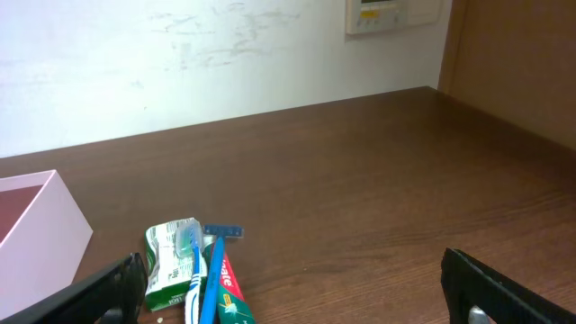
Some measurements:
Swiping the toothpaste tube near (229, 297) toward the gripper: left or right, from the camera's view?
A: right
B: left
A
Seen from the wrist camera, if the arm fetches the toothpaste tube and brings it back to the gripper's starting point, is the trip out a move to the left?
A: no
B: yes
B
